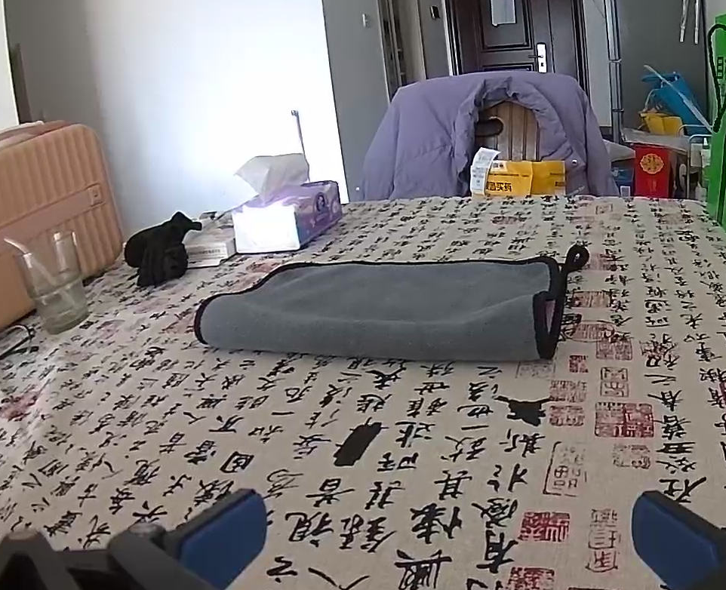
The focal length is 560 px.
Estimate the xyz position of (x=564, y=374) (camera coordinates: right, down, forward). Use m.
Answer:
(0.132, 0.052, 0.352)

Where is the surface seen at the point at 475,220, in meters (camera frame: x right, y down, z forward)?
(0.147, -0.100, 0.733)

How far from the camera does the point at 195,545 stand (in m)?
0.093

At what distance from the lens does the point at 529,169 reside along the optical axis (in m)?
0.944

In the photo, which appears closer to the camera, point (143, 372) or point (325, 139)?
point (143, 372)

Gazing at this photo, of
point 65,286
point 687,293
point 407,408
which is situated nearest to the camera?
point 407,408

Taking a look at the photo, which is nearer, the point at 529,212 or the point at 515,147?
the point at 529,212

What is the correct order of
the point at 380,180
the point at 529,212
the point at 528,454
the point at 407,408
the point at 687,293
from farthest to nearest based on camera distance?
the point at 380,180 → the point at 529,212 → the point at 687,293 → the point at 407,408 → the point at 528,454

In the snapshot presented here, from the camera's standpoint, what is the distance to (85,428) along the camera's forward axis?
40.2 cm

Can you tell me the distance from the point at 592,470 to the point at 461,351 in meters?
0.141

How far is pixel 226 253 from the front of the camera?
746 millimetres

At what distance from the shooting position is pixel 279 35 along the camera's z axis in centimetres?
295.9

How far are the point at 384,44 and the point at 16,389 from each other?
3636mm

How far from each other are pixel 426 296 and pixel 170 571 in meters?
0.421

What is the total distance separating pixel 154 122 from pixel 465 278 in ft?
11.766

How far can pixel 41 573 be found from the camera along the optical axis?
0.217 ft

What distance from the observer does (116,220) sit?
33.14 inches

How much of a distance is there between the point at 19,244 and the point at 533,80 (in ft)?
3.367

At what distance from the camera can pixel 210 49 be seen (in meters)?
3.149

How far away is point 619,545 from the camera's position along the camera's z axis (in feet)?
0.698

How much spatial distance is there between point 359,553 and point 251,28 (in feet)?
10.839

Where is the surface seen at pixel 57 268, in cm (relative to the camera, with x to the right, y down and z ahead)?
(-37.1, -4.1, 60.9)

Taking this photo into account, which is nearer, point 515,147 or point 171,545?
point 171,545
